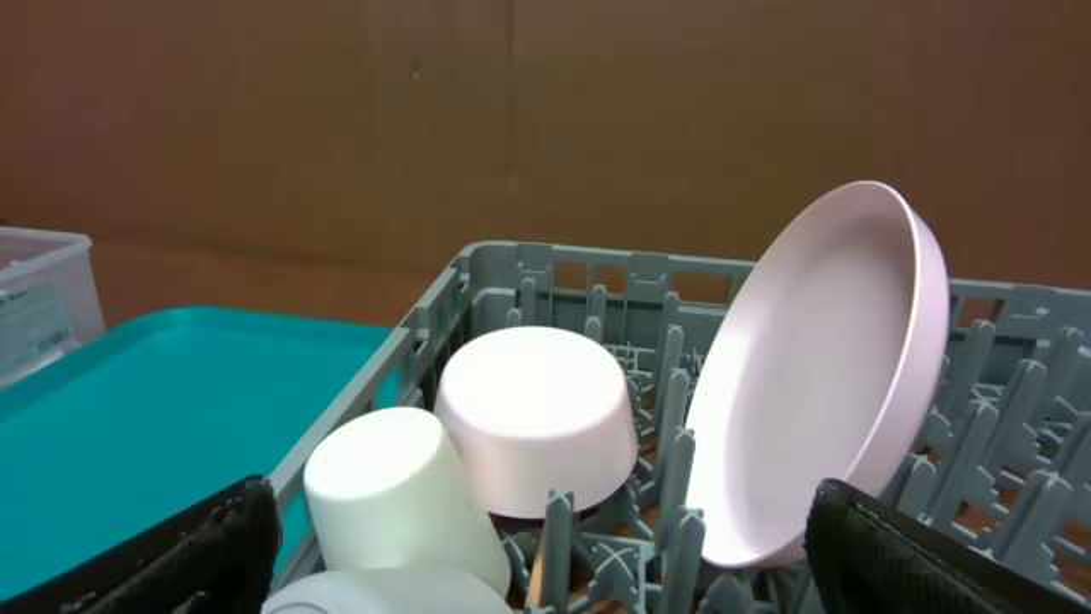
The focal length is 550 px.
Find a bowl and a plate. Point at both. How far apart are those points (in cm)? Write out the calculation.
Bowl: pixel (537, 418), depth ~ 26.5 cm
Plate: pixel (819, 376), depth ~ 26.6 cm
Offset in the image plane ~ 13.7 cm
Depth offset = 26.6 - 26.5 = 0.1 cm
Straight-line distance = sqrt(offset in the image plane**2 + depth offset**2) = sqrt(13.7**2 + 0.1**2) = 13.7 cm
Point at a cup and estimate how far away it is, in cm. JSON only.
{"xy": [401, 495], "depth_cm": 20.2}
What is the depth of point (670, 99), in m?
0.534
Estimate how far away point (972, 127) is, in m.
0.494
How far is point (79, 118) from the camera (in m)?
0.687
